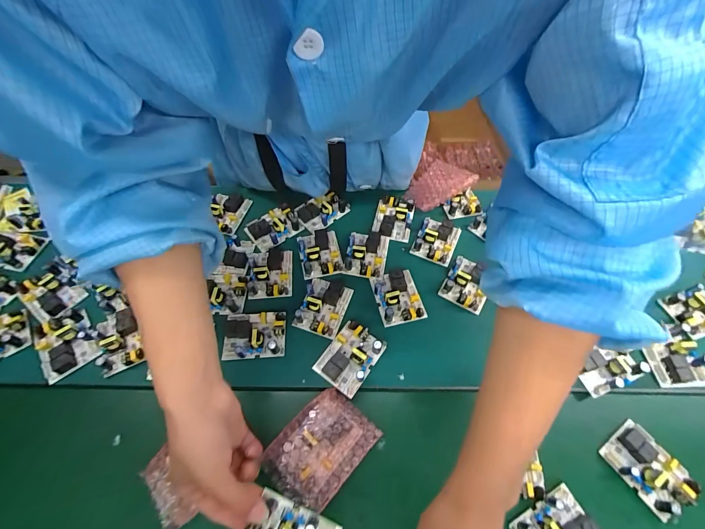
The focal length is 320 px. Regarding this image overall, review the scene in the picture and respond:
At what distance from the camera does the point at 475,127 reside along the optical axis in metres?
1.013

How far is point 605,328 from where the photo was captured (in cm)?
18.5

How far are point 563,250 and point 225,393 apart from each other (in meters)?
0.300

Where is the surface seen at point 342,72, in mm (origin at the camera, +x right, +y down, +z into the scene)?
(-7, -132, 222)

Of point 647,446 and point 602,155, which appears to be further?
point 647,446

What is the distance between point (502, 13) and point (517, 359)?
0.228 meters

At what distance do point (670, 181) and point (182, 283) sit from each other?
35.6cm

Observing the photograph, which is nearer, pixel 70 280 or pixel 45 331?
pixel 45 331

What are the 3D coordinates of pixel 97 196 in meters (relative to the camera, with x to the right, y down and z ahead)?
(-0.196, -0.052, 0.248)

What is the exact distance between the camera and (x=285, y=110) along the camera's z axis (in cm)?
32.5

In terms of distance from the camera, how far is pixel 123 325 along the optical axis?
43.1 cm

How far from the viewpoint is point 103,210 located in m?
0.254

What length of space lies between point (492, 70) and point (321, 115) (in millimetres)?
130

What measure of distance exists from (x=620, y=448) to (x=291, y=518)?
1.265 feet

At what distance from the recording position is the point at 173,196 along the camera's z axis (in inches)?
11.12

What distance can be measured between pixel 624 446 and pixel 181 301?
1.704 feet

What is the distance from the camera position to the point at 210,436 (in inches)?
10.78

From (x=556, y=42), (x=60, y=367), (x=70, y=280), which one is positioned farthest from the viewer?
(x=70, y=280)

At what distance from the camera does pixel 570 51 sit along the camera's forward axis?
6.51 inches

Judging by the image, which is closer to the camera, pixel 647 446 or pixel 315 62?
pixel 315 62

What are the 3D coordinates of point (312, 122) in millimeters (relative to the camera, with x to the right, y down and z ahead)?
(-33, -118, 267)

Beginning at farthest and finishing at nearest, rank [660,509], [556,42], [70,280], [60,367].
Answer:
[70,280] > [60,367] > [660,509] > [556,42]

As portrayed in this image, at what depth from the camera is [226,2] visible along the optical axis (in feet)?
0.693
